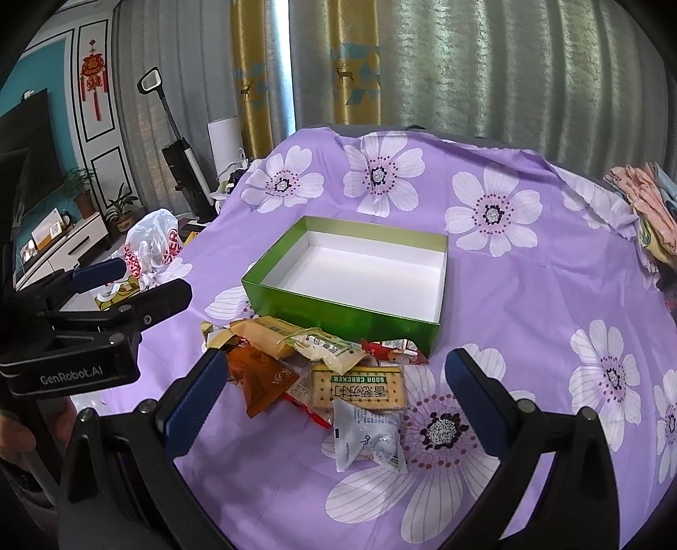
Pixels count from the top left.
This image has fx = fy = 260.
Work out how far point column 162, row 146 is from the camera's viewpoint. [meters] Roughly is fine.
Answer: Estimated at 1.38 meters.
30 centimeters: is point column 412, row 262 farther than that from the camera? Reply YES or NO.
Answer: YES
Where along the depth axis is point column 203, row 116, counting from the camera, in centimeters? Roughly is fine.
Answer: 113 centimeters or so.
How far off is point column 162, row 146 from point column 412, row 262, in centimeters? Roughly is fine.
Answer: Roughly 192 centimeters.
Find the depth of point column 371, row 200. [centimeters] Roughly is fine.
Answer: About 64 centimeters from the camera.
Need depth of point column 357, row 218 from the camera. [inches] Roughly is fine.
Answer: I'd estimate 24 inches.
